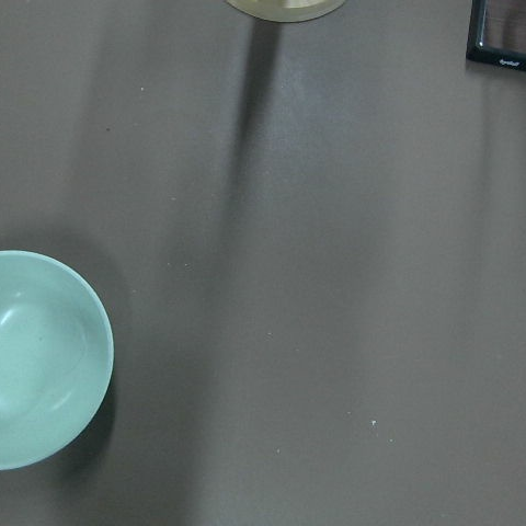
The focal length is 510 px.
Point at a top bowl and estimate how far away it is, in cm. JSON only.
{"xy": [10, 350], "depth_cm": 36.7}
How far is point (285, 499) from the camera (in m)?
0.365
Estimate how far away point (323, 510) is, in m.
0.365
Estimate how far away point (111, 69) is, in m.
0.415
